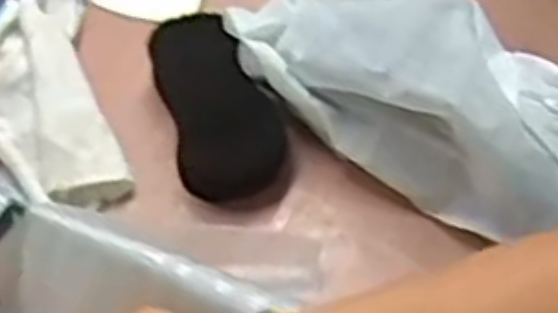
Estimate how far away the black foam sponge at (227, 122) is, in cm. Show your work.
Endpoints: (196, 13), (248, 205)
Real span ≈ 12.4 cm
Apparent span = √((248 − 196)² + (205 − 13)²) = 199 px
Focal length ≈ 1080 px
Depth = focal length × real span / apparent span = 1080 × 12.4 / 199 = 67.3 cm
